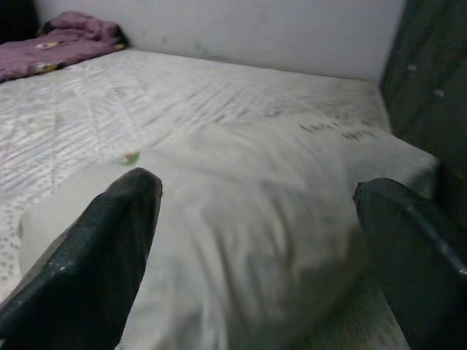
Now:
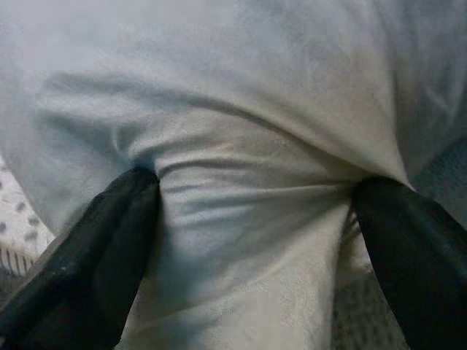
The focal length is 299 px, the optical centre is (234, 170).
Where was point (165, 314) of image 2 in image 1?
out of view
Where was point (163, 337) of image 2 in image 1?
out of view
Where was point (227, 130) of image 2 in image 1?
out of view
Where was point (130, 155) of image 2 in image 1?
out of view
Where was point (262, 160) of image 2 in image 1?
out of view
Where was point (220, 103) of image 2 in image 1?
out of view
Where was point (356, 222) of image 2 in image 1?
out of view
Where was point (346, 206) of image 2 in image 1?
out of view
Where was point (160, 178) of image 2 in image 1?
out of view
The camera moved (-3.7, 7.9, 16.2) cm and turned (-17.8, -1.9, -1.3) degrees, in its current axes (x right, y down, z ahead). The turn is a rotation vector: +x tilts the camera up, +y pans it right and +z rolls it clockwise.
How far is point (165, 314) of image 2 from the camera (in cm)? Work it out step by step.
In image 1: out of view, so can't triangulate
Depth by eye ≈ 9.3 cm
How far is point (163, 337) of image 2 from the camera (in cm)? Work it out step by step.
In image 1: out of view, so can't triangulate
Depth by eye ≈ 9.1 cm
